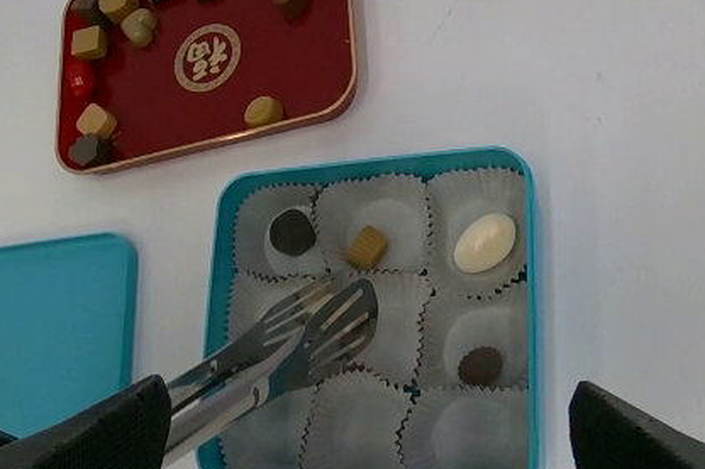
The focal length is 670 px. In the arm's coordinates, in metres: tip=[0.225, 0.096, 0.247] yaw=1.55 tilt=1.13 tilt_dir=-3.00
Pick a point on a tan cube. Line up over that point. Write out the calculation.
Tan cube: pixel (368, 246)
Spot straight below the gripper: (509, 442)
Error right in the picture ≈ -0.078 m
Error up in the picture ≈ 0.115 m
Picture right, in the arm's axes = (cos(yaw), sin(yaw)) = (cos(1.55), sin(1.55)) = (0.021, 1.000)
Picture up, in the arm's axes = (-sin(yaw), cos(yaw)) = (-1.000, 0.021)
Move = error right × picture right + error up × picture up = -0.078 × (0.021, 1.000) + 0.115 × (-1.000, 0.021) = (-0.117, -0.076) m
New position = tip + move = (0.225, 0.096) + (-0.117, -0.076) = (0.108, 0.020) m
Length of the move = √((-0.117)² + (-0.076)²) = 0.140 m
Lined up before the move (within 0.02 m)? 0.140 ≥ 0.02, so no
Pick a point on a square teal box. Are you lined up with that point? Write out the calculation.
Square teal box: pixel (531, 334)
Spot straight below the gripper: (509, 442)
Error right in the picture ≈ 0.018 m
Error up in the picture ≈ 0.050 m
Picture right, in the arm's axes = (cos(yaw), sin(yaw)) = (cos(1.55), sin(1.55)) = (0.021, 1.000)
Picture up, in the arm's axes = (-sin(yaw), cos(yaw)) = (-1.000, 0.021)
Move = error right × picture right + error up × picture up = 0.018 × (0.021, 1.000) + 0.050 × (-1.000, 0.021) = (-0.050, 0.019) m
New position = tip + move = (0.225, 0.096) + (-0.050, 0.019) = (0.175, 0.115) m
Length of the move = √((-0.050)² + 0.019²) = 0.053 m
Lined up (within 0.02 m)? 0.053 ≥ 0.02, so no
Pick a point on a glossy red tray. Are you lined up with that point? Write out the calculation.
Glossy red tray: pixel (292, 63)
Spot straight below the gripper: (509, 442)
Error right in the picture ≈ -0.141 m
Error up in the picture ≈ 0.261 m
Picture right, in the arm's axes = (cos(yaw), sin(yaw)) = (cos(1.55), sin(1.55)) = (0.021, 1.000)
Picture up, in the arm's axes = (-sin(yaw), cos(yaw)) = (-1.000, 0.021)
Move = error right × picture right + error up × picture up = -0.141 × (0.021, 1.000) + 0.261 × (-1.000, 0.021) = (-0.264, -0.136) m
New position = tip + move = (0.225, 0.096) + (-0.264, -0.136) = (-0.039, -0.040) m
Length of the move = √((-0.264)² + (-0.136)²) = 0.297 m
Lined up (within 0.02 m)? 0.297 ≥ 0.02, so no
